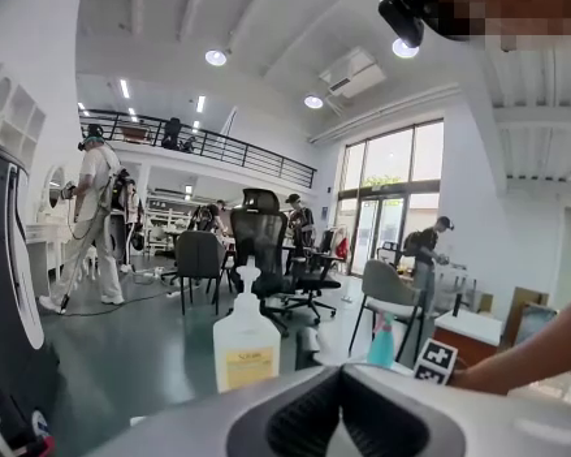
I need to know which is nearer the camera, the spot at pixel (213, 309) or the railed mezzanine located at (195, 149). spot at pixel (213, 309)
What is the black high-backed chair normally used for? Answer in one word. Sitting
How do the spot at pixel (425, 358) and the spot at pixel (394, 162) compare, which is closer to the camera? spot at pixel (425, 358)
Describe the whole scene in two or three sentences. This is a bright, high-ceilinged indoor workspace with white walls, a shiny dark floor and an upper level behind a black railing. Several people wearing gear on their heads and backs are standing around the room among chairs and tables. In the foreground are a pump bottle, dark gripper parts and someone's arm reaching in from the right.
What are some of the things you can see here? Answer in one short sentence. I can see a pump bottle, several chairs, people wearing head gear, tall windows, ceiling lights and a black-and-white square marker.
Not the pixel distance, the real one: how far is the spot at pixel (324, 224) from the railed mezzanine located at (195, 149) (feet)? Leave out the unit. 14.9
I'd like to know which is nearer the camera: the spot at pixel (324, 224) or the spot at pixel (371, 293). spot at pixel (371, 293)
